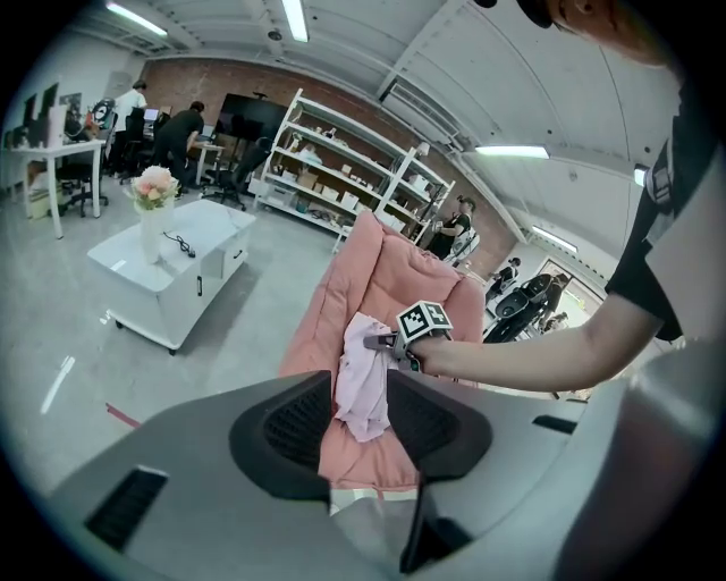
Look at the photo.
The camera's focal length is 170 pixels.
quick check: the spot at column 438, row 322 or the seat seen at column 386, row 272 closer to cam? The spot at column 438, row 322
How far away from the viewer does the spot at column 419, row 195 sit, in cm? 314.2 cm
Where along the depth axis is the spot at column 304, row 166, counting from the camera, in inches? 96.6 in
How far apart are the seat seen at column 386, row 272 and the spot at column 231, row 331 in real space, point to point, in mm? 999 mm
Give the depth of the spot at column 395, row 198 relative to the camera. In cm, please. 333.9 cm
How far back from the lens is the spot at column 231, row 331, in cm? 90.1 cm
